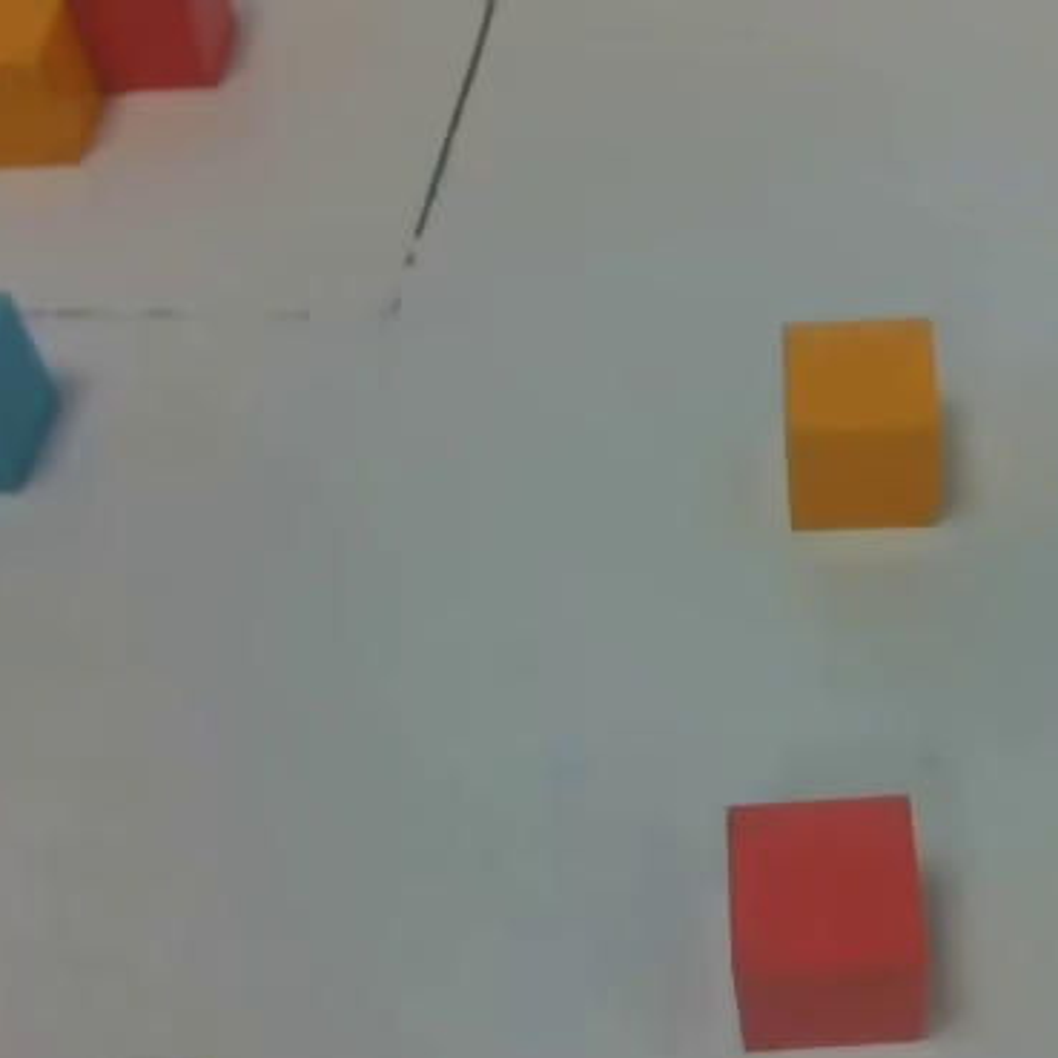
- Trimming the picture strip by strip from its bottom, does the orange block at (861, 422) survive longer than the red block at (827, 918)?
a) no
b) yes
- b
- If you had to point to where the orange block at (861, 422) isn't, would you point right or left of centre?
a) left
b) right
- a
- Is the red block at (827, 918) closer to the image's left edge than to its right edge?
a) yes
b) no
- b
